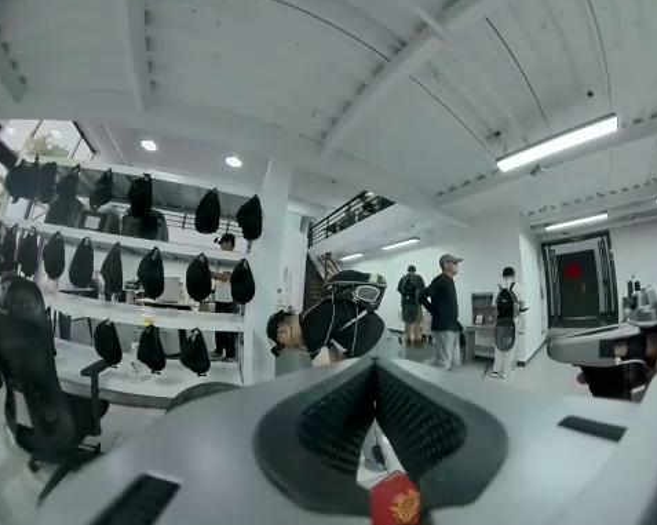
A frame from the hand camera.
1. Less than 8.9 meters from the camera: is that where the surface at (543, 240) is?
Yes.
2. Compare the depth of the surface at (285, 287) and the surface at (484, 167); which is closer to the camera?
The surface at (484, 167).
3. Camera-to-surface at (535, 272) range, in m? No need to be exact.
About 2.9 meters.
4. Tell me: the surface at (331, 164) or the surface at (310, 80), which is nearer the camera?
The surface at (310, 80).
